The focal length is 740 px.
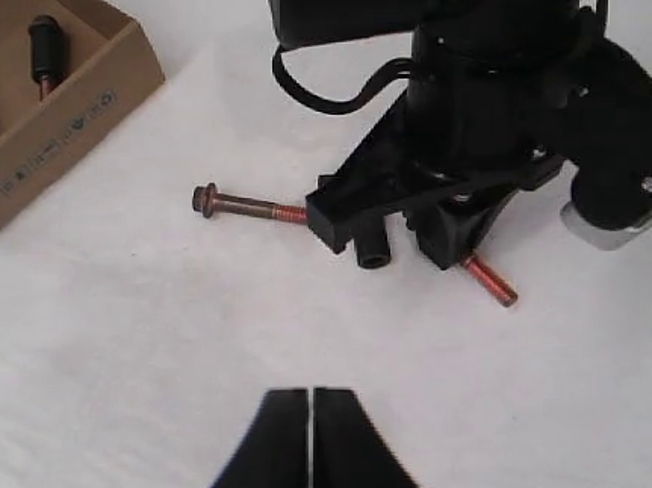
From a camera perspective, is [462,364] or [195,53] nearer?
[462,364]

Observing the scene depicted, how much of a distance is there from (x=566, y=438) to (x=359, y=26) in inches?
8.61

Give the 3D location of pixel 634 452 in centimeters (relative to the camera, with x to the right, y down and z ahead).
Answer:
(13.8, 9.4, 34.3)

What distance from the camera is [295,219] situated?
15.77 inches

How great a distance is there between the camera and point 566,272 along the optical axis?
38.0cm

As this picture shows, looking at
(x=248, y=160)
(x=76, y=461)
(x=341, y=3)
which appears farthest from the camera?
(x=248, y=160)

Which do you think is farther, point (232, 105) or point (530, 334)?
point (232, 105)

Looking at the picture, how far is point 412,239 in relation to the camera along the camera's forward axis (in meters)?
0.40

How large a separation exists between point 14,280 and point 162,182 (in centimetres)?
9.7

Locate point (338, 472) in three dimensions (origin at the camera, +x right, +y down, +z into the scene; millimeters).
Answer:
(1, 27, 89)

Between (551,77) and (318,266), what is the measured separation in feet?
0.58

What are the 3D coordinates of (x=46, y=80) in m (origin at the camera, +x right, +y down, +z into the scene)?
(-0.166, -0.097, 0.440)

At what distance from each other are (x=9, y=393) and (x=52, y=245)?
0.08m

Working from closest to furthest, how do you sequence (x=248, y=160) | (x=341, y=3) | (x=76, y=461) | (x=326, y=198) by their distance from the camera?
(x=341, y=3)
(x=326, y=198)
(x=76, y=461)
(x=248, y=160)

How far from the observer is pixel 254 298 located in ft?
1.28

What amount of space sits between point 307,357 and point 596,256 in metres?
0.15

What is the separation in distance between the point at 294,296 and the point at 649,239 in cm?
18.2

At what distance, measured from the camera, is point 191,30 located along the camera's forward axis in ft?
1.53

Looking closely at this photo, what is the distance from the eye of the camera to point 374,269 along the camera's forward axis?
390 mm

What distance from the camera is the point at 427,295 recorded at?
38.2cm

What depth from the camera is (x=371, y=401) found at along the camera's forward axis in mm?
362

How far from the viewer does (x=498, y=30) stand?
0.24 metres

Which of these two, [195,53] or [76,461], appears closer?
[76,461]
